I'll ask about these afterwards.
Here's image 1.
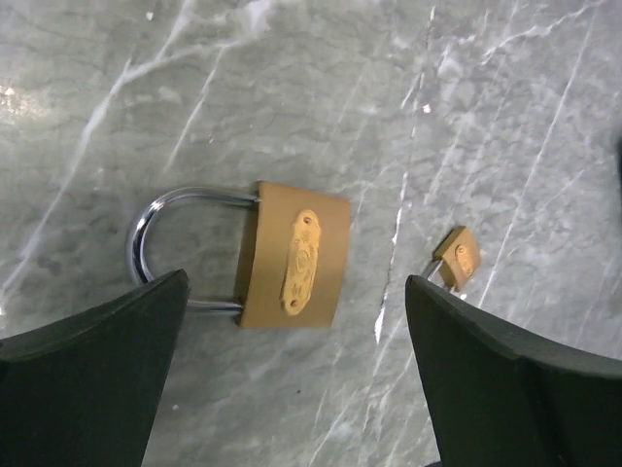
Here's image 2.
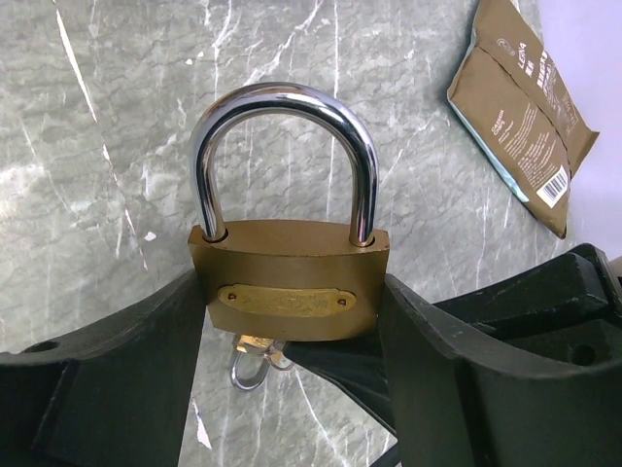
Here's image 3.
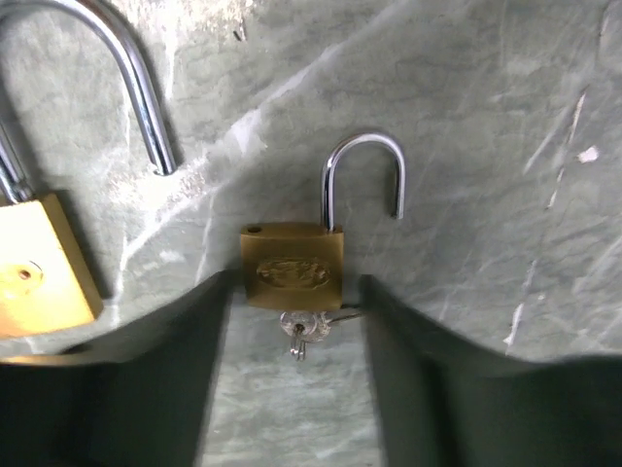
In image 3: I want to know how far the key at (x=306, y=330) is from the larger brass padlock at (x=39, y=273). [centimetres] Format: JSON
{"estimate_cm": 10.3}

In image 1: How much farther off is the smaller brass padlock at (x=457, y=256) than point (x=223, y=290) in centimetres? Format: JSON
{"estimate_cm": 7.9}

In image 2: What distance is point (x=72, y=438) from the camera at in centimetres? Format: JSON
{"estimate_cm": 6.6}

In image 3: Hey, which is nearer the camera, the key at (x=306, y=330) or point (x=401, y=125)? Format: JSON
{"estimate": "point (x=401, y=125)"}

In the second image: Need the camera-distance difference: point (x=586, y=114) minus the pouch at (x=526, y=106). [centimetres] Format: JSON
{"estimate_cm": 12.6}

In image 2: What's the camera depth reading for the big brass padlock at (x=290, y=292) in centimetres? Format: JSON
{"estimate_cm": 13.1}

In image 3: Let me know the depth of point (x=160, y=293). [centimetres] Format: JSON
{"estimate_cm": 15.5}

